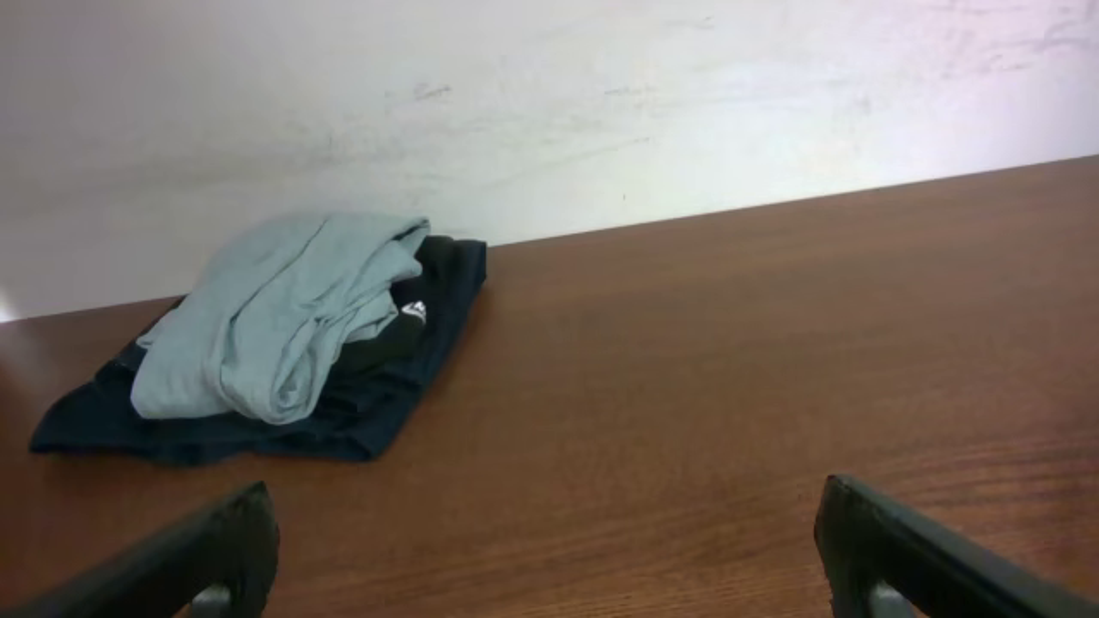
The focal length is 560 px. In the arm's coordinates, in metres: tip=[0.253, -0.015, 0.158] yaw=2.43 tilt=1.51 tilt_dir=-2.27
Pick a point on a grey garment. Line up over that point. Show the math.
Grey garment: at (287, 299)
Where the gripper would land: below the image
Error right in the image ≈ -0.195 m
Error up in the image ≈ 0.273 m
Image right, in the arm's axes = (cos(yaw), sin(yaw)) = (cos(2.43), sin(2.43)) = (-0.757, 0.653)
Image up, in the arm's axes = (-sin(yaw), cos(yaw)) = (-0.653, -0.757)
Move = error right × image right + error up × image up = -0.195 × (-0.757, 0.653) + 0.273 × (-0.653, -0.757) = (-0.031, -0.334) m
Target = tip + move = (0.253, -0.015) + (-0.031, -0.334) = (0.222, -0.349) m
Distance to move = √((-0.031)² + (-0.334)²) = 0.335 m
Lined up before the move (within 0.02 m)? 0.335 ≥ 0.02, so no
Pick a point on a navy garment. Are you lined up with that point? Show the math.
Navy garment: at (371, 393)
Where the gripper would land: below the image
Error right in the image ≈ -0.136 m
Error up in the image ≈ 0.226 m
Image right, in the arm's axes = (cos(yaw), sin(yaw)) = (cos(2.43), sin(2.43)) = (-0.757, 0.653)
Image up, in the arm's axes = (-sin(yaw), cos(yaw)) = (-0.653, -0.757)
Move = error right × image right + error up × image up = -0.136 × (-0.757, 0.653) + 0.226 × (-0.653, -0.757) = (-0.045, -0.260) m
Target = tip + move = (0.253, -0.015) + (-0.045, -0.260) = (0.208, -0.275) m
Distance to move = √((-0.045)² + (-0.260)²) = 0.264 m
Lined up (within 0.02 m)? 0.264 ≥ 0.02, so no
